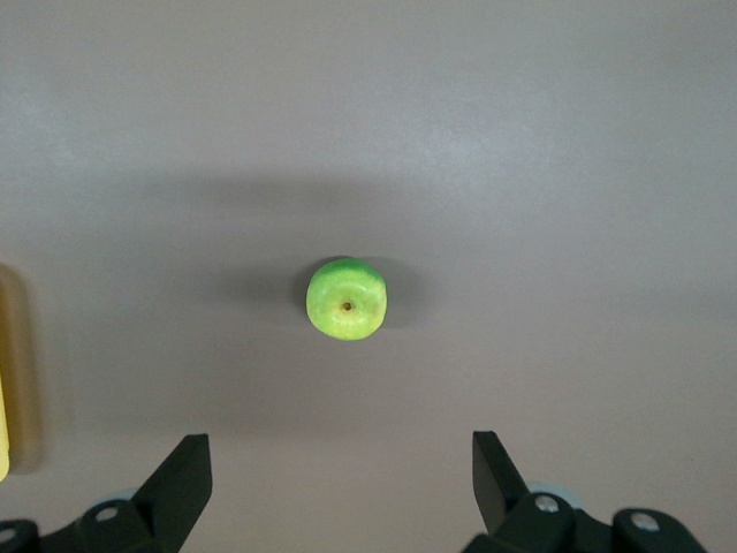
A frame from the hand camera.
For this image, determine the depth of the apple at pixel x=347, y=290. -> roughly 0.416 meters
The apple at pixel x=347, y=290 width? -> roughly 0.076 meters
